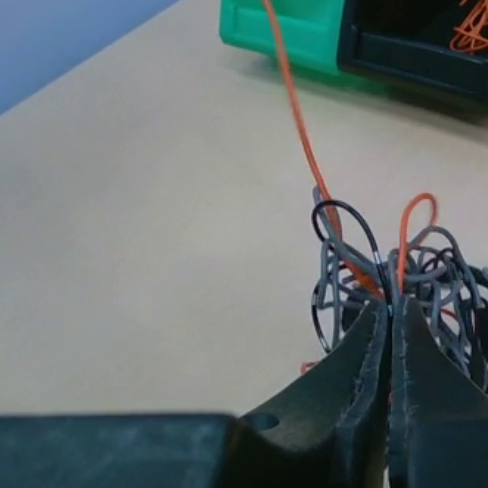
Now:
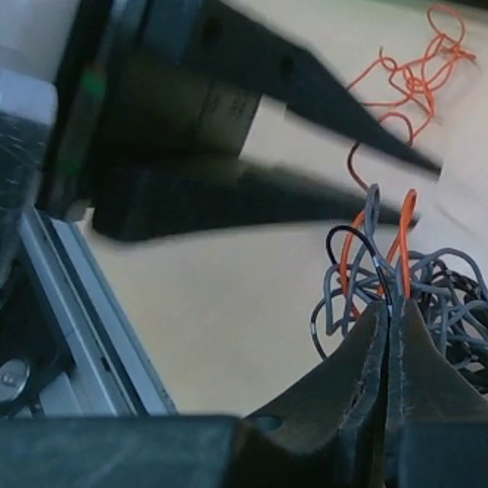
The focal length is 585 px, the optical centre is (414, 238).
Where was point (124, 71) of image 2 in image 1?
moved
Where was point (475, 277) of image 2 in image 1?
hidden
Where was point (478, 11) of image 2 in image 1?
[427, 113]
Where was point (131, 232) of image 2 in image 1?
moved
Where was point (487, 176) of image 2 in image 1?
hidden
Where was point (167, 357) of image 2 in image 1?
out of view
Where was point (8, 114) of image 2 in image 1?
out of view
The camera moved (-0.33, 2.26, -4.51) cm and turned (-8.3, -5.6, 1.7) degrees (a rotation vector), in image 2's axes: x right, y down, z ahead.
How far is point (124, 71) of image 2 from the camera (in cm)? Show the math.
Match in image 1: it moved, so can't triangulate
Depth ≈ 14.4 cm
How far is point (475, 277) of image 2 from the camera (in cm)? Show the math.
Match in image 1: hidden, so can't triangulate
Depth ≈ 30.0 cm
